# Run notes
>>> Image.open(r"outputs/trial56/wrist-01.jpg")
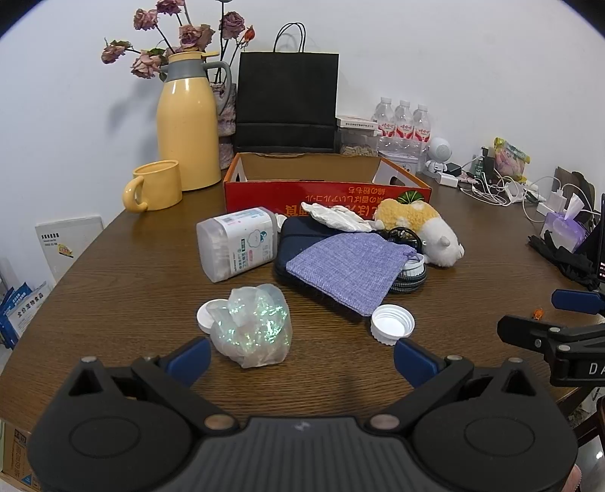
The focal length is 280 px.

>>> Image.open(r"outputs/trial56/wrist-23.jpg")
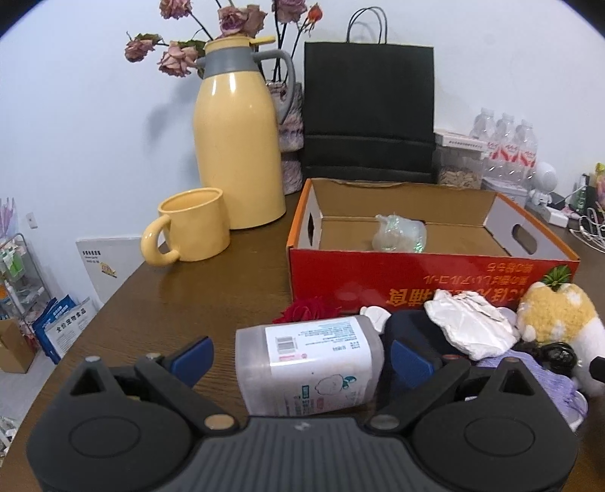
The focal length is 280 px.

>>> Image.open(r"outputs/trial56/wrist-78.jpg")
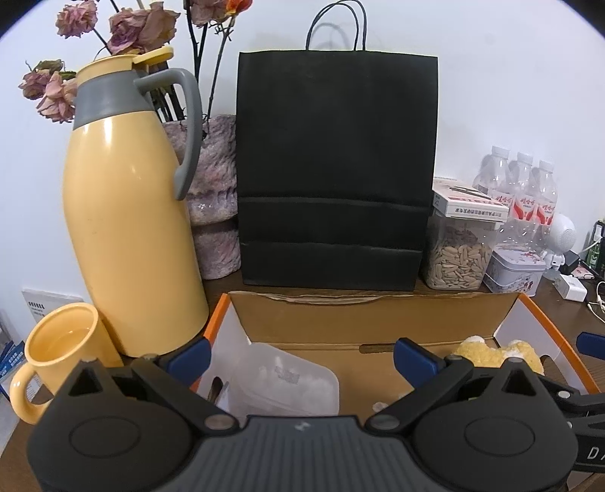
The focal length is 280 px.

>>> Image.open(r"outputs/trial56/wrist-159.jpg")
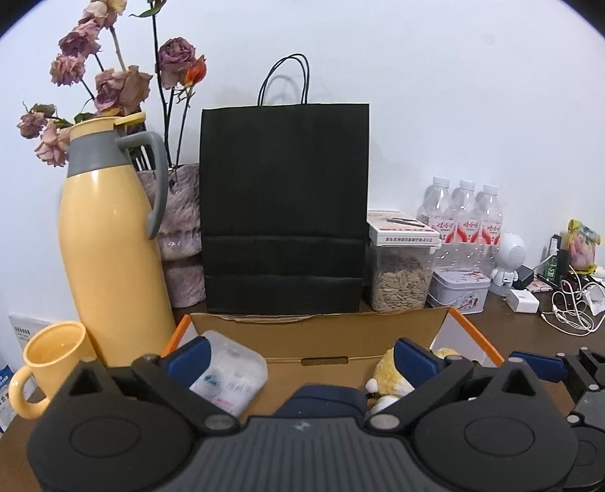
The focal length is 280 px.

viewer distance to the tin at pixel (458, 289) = 42 cm
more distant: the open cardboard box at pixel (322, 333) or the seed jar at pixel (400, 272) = the seed jar
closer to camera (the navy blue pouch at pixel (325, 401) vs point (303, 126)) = the navy blue pouch at pixel (325, 401)
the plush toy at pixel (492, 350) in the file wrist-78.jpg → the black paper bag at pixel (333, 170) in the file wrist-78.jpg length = 27 cm
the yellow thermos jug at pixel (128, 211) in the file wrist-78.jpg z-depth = 21 cm
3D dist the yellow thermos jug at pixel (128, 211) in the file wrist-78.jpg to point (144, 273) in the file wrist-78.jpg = 6 cm
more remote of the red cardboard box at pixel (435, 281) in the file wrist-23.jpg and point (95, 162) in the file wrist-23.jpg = point (95, 162) in the file wrist-23.jpg
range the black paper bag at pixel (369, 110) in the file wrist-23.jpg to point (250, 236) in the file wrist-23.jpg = 33 cm
